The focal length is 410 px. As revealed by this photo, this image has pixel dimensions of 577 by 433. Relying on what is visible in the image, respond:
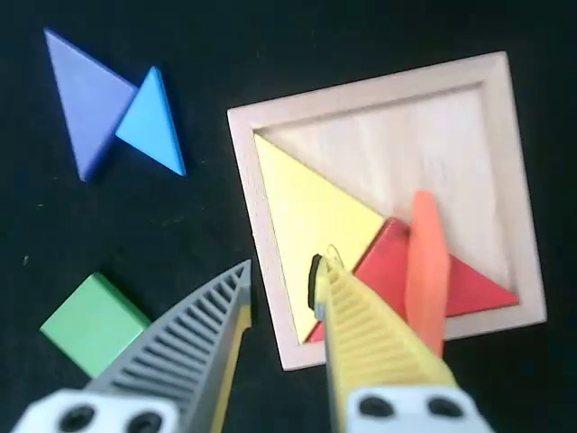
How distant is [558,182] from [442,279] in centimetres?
7.6

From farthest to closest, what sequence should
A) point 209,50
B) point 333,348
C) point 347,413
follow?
point 209,50, point 333,348, point 347,413

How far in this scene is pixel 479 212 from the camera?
181 mm

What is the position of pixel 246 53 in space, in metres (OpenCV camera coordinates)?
(-0.014, -0.068, 0.176)

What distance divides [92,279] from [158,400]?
12.3cm

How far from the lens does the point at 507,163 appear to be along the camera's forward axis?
0.581ft

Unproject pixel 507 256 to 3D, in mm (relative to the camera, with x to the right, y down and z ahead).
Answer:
(101, 20, 183)

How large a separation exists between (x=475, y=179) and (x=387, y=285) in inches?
2.37

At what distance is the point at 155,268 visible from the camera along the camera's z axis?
18.5 centimetres

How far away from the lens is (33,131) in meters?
0.181

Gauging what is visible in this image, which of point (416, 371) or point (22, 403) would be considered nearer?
point (416, 371)

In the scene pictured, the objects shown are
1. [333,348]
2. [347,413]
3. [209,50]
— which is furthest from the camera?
[209,50]

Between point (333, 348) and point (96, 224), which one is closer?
point (333, 348)

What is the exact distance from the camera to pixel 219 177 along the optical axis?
18.1cm

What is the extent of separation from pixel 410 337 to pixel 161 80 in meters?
0.144

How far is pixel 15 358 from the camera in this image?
190mm

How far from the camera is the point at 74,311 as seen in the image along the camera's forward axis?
180mm

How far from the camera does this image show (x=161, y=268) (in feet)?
0.608

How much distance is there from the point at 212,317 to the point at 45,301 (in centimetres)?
12.5

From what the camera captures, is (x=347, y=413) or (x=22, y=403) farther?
(x=22, y=403)

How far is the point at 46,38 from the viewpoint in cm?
17.8

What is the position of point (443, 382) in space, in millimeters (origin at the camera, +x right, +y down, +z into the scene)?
(32, 33, 80)

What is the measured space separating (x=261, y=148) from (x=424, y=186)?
73 mm
